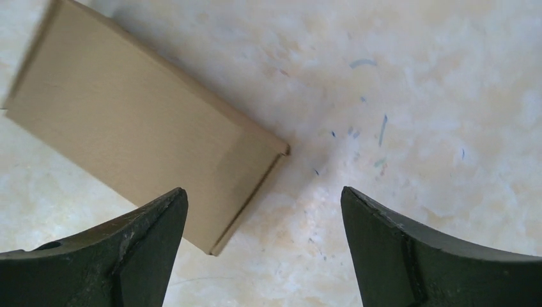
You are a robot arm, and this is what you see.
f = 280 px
1. Would the hand remain short of the box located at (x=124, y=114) following a 10 centimetres forward move along its axis? Yes or no?
no
2. Is the box to the gripper's left or to its right?
left
